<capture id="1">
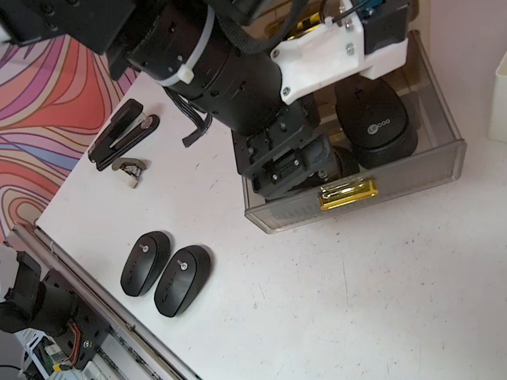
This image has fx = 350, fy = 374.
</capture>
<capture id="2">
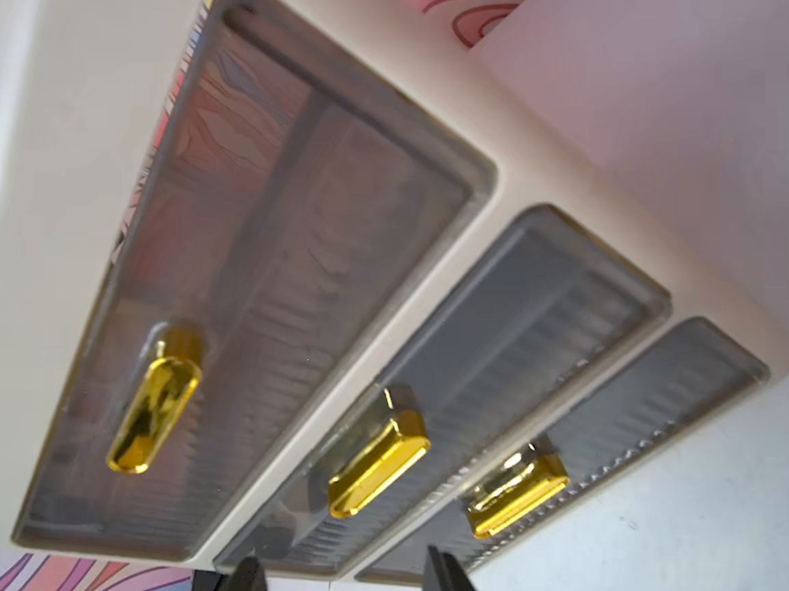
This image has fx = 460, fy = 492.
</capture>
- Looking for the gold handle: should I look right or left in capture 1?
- Right
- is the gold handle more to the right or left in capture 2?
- Left
